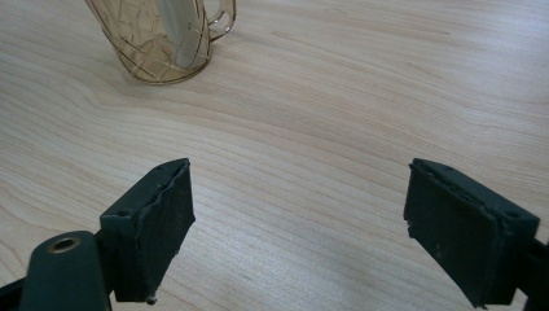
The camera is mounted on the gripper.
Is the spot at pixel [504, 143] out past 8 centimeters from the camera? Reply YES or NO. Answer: YES
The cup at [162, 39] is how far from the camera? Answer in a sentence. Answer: It's roughly 19.1 centimeters from the lens.
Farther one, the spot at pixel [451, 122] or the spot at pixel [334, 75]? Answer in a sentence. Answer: That would be the spot at pixel [334, 75].
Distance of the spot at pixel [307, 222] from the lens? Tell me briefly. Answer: Roughly 14.6 centimeters from the viewpoint.
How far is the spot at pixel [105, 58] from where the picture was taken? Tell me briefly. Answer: 23.6 centimeters, roughly.
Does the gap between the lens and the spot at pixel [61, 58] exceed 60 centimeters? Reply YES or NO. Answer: NO
